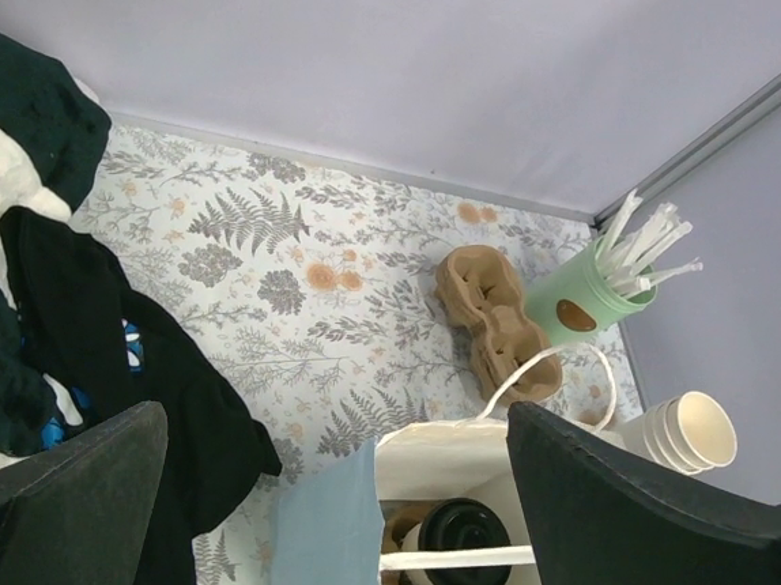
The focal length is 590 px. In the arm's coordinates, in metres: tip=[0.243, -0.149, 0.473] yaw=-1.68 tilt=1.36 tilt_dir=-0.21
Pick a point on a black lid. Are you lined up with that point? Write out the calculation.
Black lid: pixel (463, 524)
Spot straight below the gripper: (138, 564)
Error right in the image: about 0.260 m
Error up in the image: about 0.033 m
Image right, in the arm's axes = (cos(yaw), sin(yaw)) = (cos(-1.68), sin(-1.68)) = (-0.109, -0.994)
Image up, in the arm's axes = (-sin(yaw), cos(yaw)) = (0.994, -0.109)
Move = error right * image right + error up * image up = 0.260 * (-0.109, -0.994) + 0.033 * (0.994, -0.109) = (0.004, -0.262) m
New position = tip + move = (0.243, -0.149) + (0.004, -0.262) = (0.247, -0.411) m
Length of the move = sqrt(0.004^2 + (-0.262)^2) = 0.262 m
Lined up (within 0.02 m)? 0.262 >= 0.02, so no
